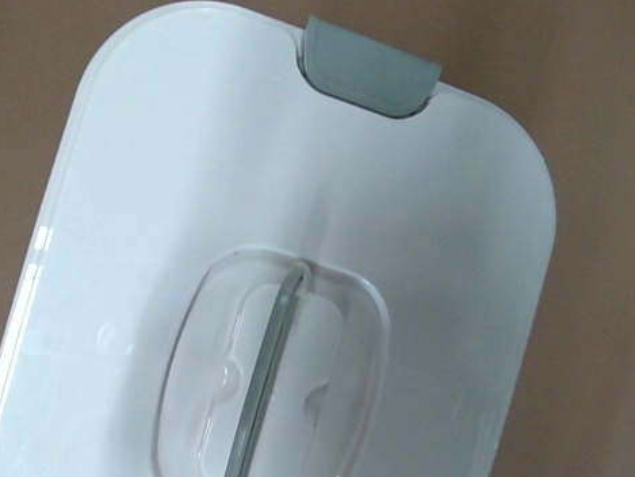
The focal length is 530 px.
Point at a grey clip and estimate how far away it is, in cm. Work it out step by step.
Pixel: (351, 67)
Edges: (303, 49), (428, 97)
Size in the image = sqrt((428 - 303)^2 + (97 - 49)^2) = 134 px
True size ≈ 6.1 cm
Distance = focal length * true size / size in the image = 530 * 6.1 / 134 = 24.1 cm
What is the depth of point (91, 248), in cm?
22.6
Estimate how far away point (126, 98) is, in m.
0.225
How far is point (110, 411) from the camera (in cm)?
23.2
